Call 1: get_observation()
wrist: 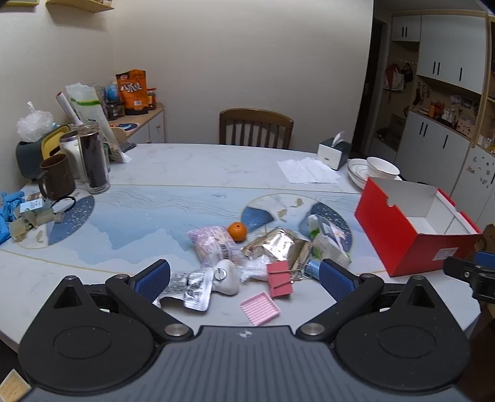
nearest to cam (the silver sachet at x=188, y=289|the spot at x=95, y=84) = silver sachet at x=188, y=289
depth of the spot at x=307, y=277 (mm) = 372
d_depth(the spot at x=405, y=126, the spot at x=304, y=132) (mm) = 722
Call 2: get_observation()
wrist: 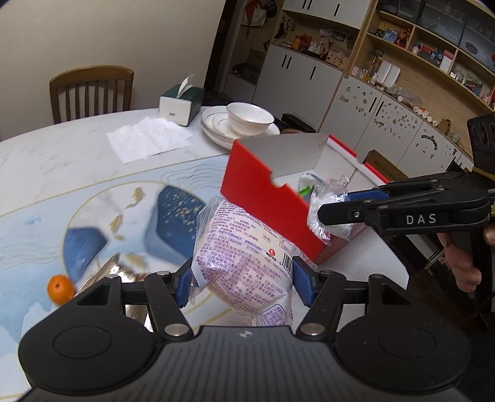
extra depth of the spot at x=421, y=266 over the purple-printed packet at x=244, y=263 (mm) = 1447
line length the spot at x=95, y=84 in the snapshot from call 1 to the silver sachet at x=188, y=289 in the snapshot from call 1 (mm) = 1253
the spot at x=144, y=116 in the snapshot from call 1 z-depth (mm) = 1092
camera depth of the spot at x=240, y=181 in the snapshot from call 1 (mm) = 631
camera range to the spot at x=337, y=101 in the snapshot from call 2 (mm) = 1862
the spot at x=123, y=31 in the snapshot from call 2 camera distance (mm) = 790
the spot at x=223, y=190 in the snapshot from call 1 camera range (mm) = 582
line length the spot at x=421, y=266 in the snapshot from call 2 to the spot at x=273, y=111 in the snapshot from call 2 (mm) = 2225
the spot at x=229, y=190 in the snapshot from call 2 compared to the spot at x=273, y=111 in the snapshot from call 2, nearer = spot at x=229, y=190 in the snapshot from call 2
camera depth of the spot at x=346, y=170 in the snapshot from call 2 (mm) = 501
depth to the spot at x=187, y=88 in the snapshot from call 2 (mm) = 566
